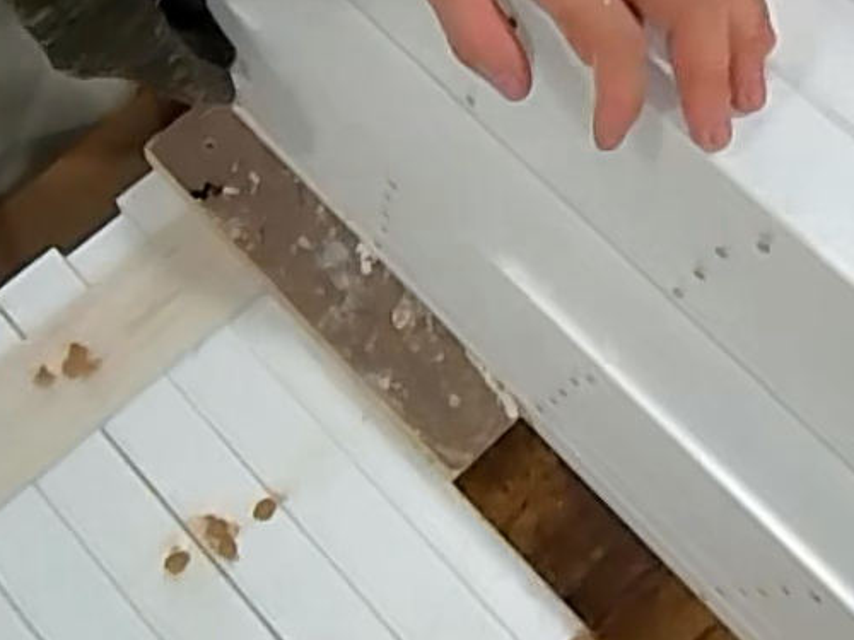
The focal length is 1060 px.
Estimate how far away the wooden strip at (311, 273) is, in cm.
61.6
